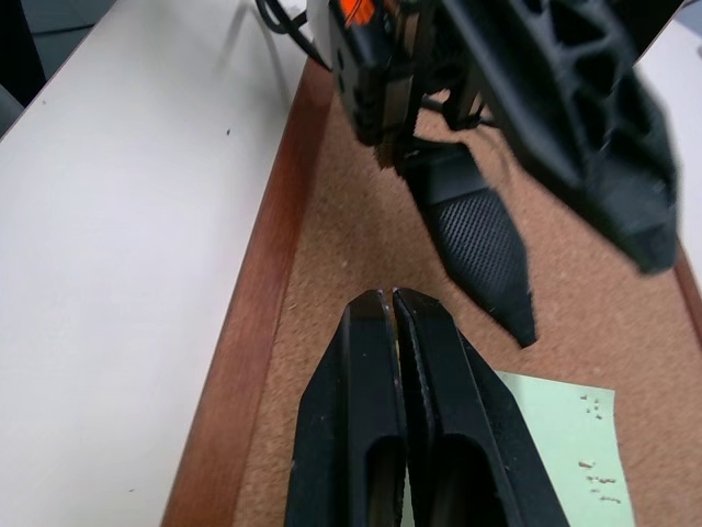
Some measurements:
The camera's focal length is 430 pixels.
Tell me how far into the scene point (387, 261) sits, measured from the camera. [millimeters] Roughly 189mm.
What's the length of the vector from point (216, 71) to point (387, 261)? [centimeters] Roughly 12.5cm.
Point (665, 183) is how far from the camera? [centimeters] Roughly 8.2cm.
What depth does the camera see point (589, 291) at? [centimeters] Roughly 24.2cm.
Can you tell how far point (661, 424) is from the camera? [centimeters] Roughly 21.4cm.
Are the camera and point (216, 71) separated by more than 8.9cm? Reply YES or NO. YES.
